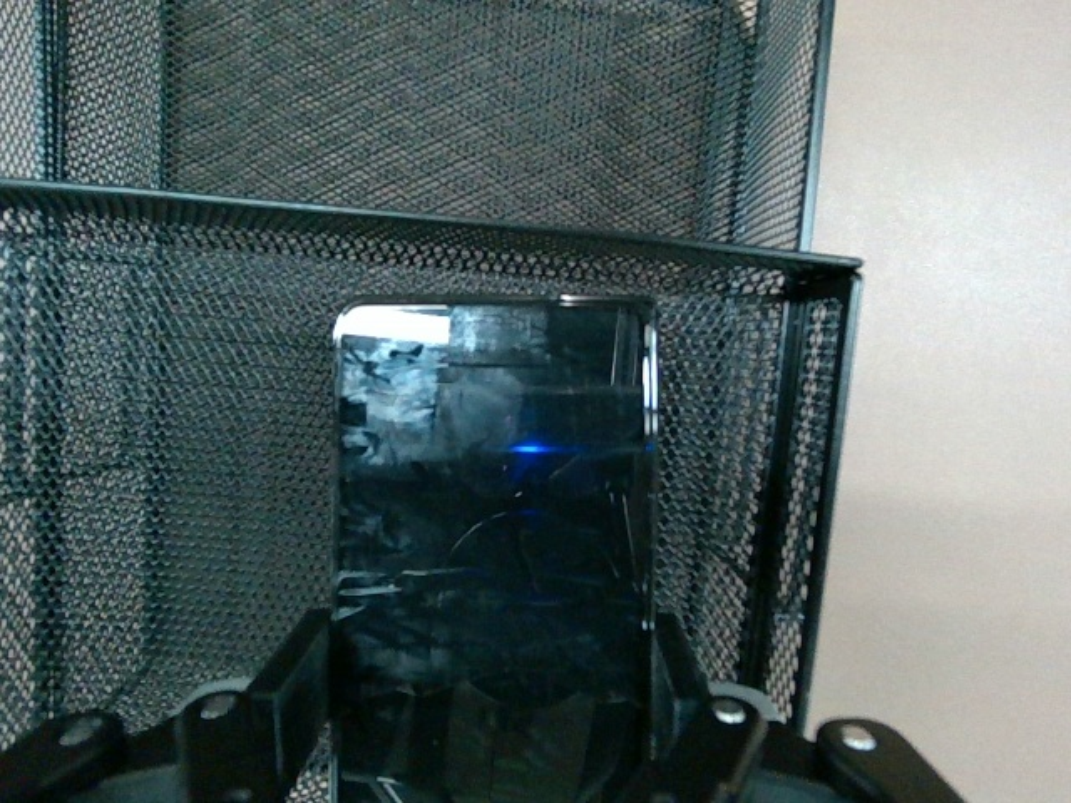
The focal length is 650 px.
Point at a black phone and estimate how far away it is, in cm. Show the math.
Pixel: (499, 417)
Edges: (335, 549), (650, 551)
Size in pixels = √((650 - 335)² + (551 - 549)²) = 315 px
Actual size ≈ 6.8 cm
Distance from the camera = focal length · actual size / size in pixels = 650 · 6.8 / 315 = 14.0 cm
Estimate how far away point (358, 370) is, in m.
0.138
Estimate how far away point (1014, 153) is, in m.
0.287
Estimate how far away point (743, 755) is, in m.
0.100
